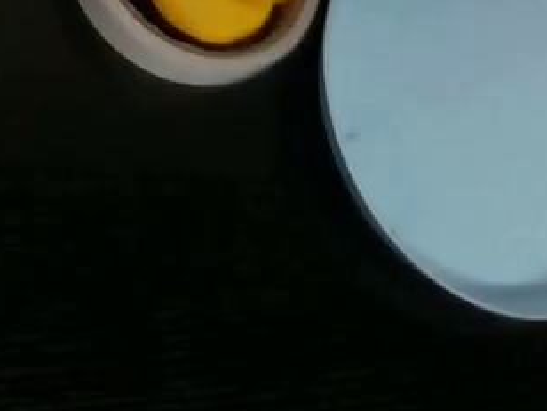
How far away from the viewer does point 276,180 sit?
422 mm

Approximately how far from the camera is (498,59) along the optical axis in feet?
1.582

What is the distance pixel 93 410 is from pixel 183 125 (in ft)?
0.362

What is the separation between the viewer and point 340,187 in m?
0.433

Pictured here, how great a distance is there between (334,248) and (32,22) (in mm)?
142

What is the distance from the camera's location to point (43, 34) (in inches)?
15.71

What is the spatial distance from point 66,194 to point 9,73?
0.048 meters

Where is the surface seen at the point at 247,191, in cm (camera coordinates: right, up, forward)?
(-1.0, 0.6, 41.6)

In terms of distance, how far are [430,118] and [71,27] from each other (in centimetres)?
15.5

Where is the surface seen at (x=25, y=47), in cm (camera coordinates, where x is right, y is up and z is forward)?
(-8.9, 5.7, 39.5)

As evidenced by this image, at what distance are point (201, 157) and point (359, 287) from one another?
3.21 inches

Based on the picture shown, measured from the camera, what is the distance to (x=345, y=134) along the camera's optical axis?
434mm

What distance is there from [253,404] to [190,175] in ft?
0.290

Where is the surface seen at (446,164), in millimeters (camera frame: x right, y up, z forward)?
(74, 18, 456)

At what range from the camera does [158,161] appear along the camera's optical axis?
1.323 ft

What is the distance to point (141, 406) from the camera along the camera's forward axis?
37.9 centimetres

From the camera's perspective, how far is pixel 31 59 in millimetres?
395

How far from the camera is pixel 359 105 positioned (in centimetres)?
44.1
